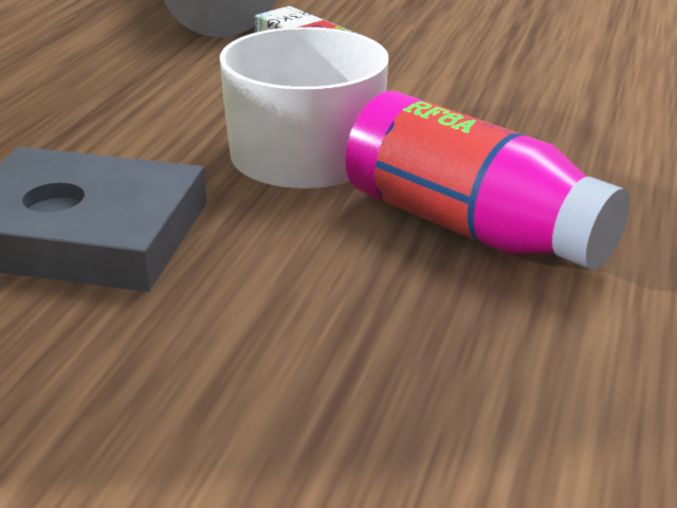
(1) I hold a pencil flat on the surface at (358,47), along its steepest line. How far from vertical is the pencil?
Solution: 1 deg
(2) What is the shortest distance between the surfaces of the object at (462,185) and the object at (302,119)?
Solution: 1.0 centimetres
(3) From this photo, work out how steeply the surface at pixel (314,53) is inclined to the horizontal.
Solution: 88 deg
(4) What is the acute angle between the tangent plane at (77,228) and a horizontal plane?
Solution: 0 deg
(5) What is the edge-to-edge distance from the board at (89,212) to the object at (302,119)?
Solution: 2.6 centimetres
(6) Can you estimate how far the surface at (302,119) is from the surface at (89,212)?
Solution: 9.1 centimetres
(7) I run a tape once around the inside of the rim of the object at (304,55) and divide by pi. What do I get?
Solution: 6.6 centimetres
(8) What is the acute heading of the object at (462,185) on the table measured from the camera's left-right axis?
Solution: 41 deg
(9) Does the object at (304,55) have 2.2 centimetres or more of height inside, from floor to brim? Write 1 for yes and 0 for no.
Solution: 1
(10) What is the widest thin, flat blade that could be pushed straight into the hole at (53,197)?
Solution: 2.2 centimetres
